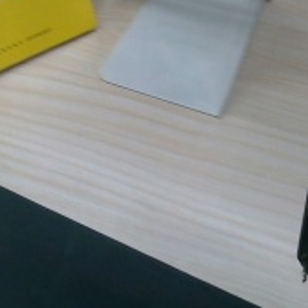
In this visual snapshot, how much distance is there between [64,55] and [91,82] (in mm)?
32

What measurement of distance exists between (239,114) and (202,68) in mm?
44

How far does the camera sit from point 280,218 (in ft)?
0.668

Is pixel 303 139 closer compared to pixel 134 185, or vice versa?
pixel 134 185

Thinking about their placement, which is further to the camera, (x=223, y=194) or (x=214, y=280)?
(x=223, y=194)

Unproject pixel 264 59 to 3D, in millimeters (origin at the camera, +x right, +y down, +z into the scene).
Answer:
(74, -64, 275)

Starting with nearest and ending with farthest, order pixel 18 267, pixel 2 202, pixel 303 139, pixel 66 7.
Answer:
pixel 18 267, pixel 2 202, pixel 303 139, pixel 66 7

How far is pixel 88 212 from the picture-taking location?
196 millimetres

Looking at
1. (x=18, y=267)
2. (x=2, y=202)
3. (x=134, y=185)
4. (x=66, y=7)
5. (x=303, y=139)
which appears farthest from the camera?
(x=66, y=7)

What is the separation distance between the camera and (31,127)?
0.741 feet

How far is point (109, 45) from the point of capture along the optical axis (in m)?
0.273

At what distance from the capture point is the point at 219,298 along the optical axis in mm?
146

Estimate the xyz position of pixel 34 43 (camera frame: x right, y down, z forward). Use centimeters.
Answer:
(-8.1, -7.4, 25.8)

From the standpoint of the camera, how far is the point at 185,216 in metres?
0.200

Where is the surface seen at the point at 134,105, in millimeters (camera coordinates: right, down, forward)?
(-13, -30, 242)

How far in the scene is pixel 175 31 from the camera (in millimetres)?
286

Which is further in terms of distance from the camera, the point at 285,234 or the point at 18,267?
the point at 285,234

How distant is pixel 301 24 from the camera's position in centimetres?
30.1

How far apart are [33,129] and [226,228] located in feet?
0.405

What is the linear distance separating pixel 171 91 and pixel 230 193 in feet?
0.257

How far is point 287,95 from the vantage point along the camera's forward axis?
0.256 metres

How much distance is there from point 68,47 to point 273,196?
0.167 metres
